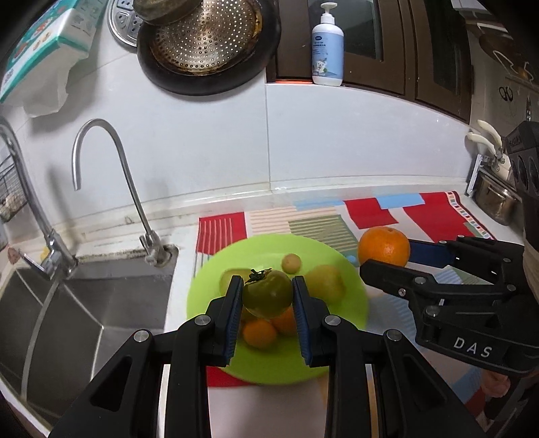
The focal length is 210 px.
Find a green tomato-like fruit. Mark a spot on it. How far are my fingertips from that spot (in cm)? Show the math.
Where the fingertips would meet: pixel (266, 282), depth: about 13.1 cm
Green tomato-like fruit: pixel (266, 297), depth: about 10.5 cm
Ahead = object depth - fingertip depth = 10.5 - 13.1 = -2.6 cm
Right of the fingertips: about 0.0 cm
Down from the fingertips: about 0.1 cm
Total distance = sqrt(ahead^2 + right^2 + down^2) = sqrt((-2.6)^2 + 0.0^2 + 0.1^2) = 2.6 cm
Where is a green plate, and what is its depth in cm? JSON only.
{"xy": [281, 364], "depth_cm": 17.4}
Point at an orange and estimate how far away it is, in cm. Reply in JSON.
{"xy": [382, 244], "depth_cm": 12.6}
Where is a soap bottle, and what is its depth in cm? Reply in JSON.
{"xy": [330, 58], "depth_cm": 26.4}
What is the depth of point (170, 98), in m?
0.266
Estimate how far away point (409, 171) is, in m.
0.424
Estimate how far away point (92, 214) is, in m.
0.352
